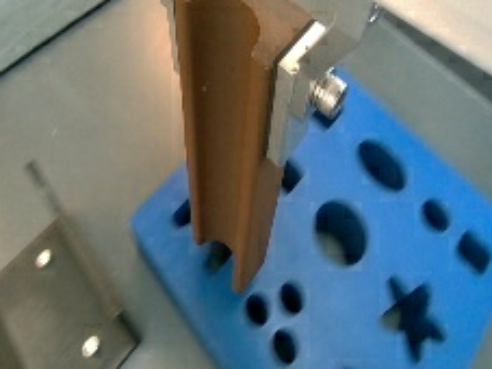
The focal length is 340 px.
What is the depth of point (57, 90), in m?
0.388
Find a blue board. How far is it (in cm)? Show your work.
Pixel: (371, 222)
Edges: (219, 364), (475, 193)
Size in pixels = √((475 - 219)² + (364 - 193)²) = 308 px
Actual size ≈ 24.0 cm
Depth = focal length · actual size / size in pixels = 340 · 24.0 / 308 = 26.5 cm
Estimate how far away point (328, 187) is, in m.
0.285
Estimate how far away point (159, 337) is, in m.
0.283
